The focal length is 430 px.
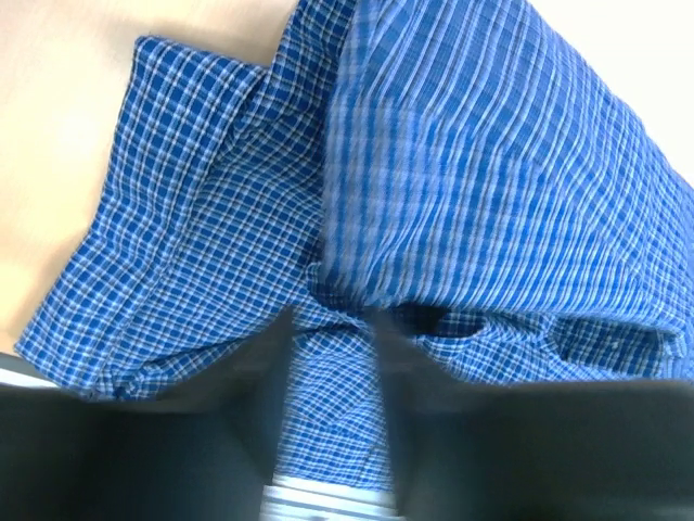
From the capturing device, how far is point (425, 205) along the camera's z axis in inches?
5.46

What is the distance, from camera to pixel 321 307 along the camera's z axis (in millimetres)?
228

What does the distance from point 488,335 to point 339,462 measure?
16.1 centimetres

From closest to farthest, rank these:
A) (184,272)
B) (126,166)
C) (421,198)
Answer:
(421,198), (126,166), (184,272)

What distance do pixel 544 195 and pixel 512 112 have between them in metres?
0.034

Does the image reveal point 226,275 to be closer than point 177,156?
No

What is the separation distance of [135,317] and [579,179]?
210 millimetres

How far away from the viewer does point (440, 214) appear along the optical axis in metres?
0.143

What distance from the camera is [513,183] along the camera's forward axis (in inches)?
5.97

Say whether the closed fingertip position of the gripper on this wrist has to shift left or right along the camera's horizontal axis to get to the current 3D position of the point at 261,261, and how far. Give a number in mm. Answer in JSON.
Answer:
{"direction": "left", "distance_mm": 37}

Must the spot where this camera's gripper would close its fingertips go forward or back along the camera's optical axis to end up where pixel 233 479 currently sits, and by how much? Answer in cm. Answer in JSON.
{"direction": "back", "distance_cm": 7.1}

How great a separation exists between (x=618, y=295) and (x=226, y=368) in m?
0.181

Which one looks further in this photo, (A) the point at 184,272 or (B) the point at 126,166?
(A) the point at 184,272

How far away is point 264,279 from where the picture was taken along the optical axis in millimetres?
210

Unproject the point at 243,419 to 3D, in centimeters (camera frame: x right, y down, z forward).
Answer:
(-2.1, 3.1, 8.5)

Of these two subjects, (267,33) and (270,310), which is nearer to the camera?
(267,33)

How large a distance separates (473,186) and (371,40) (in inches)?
2.27

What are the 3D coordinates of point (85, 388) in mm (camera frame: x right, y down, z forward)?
(-132, 61, 210)

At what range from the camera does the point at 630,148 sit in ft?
0.622

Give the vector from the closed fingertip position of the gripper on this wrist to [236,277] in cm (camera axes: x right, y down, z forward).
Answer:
(-4.9, -1.1, 5.7)

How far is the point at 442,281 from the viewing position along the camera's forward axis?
14.8 cm

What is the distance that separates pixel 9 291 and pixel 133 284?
60 millimetres

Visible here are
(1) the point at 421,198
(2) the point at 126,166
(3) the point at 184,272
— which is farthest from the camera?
(3) the point at 184,272

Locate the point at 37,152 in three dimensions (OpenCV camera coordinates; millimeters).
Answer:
(-127, -46, 170)

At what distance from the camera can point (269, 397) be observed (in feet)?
0.356

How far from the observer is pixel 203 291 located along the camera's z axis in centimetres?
20.8

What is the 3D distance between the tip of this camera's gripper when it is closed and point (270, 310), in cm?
7.7
